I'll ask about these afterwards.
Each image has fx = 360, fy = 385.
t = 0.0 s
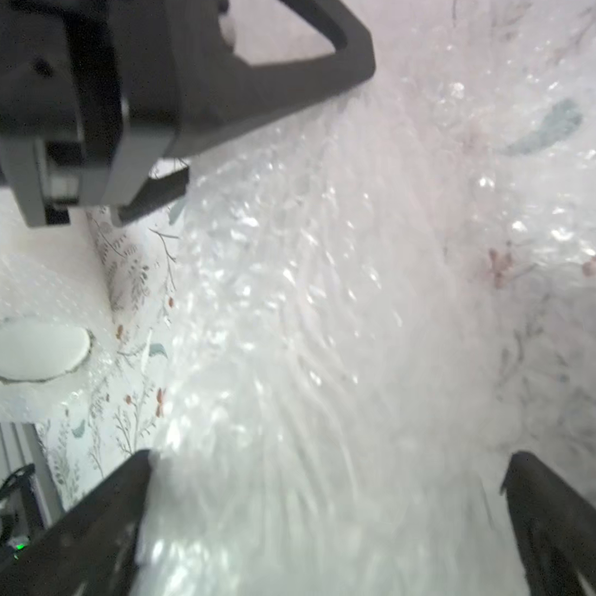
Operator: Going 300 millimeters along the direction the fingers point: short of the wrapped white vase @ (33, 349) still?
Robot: no
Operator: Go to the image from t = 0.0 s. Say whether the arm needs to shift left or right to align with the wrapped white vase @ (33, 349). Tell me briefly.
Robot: That's left.
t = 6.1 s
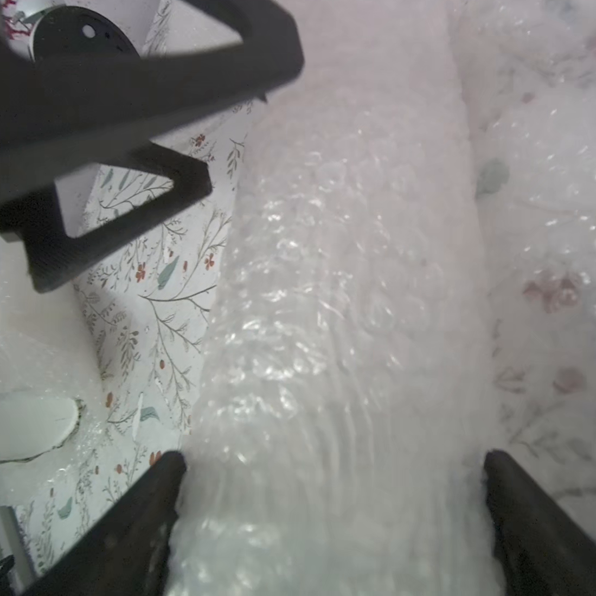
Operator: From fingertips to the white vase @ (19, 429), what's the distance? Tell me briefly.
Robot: Distance is 313 millimeters.
